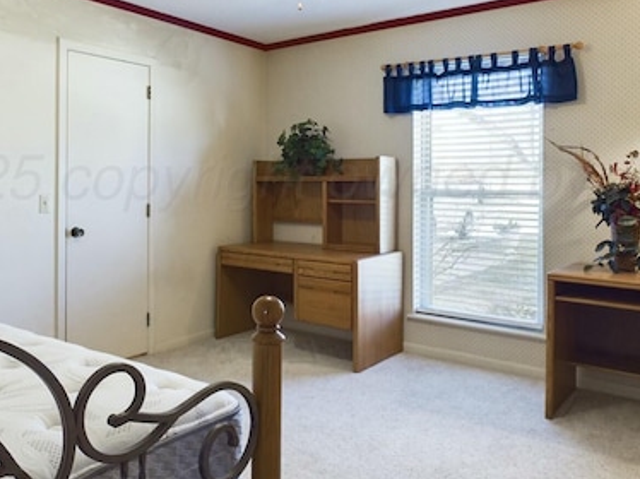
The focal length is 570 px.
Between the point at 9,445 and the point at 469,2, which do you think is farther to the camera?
the point at 469,2

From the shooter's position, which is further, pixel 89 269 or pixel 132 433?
pixel 89 269

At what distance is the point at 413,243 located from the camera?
4254 millimetres

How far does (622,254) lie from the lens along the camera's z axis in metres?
3.10

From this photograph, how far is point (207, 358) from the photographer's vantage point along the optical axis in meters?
4.06

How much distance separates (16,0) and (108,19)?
62 cm

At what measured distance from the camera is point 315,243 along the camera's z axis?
470cm

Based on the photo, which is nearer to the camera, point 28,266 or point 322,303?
point 28,266

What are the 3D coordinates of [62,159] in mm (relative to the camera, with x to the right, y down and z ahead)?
(-1585, -493, 3441)

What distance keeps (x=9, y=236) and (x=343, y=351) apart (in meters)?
2.37

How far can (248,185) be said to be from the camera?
4894 millimetres

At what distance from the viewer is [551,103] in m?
3.60

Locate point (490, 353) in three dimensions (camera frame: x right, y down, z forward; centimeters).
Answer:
(113, 74, 399)

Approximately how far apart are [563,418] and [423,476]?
1055 mm

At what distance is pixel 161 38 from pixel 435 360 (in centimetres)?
300

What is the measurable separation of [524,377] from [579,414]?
0.59 metres

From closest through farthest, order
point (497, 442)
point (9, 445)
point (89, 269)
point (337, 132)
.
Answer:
point (9, 445)
point (497, 442)
point (89, 269)
point (337, 132)

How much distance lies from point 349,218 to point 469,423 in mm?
1870

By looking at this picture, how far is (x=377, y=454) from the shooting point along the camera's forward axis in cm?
274

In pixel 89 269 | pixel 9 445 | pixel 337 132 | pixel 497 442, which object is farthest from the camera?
pixel 337 132

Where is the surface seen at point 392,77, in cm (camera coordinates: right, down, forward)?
(53, -120, 415)

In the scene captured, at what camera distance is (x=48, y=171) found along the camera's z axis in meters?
3.39

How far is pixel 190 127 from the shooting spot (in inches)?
169
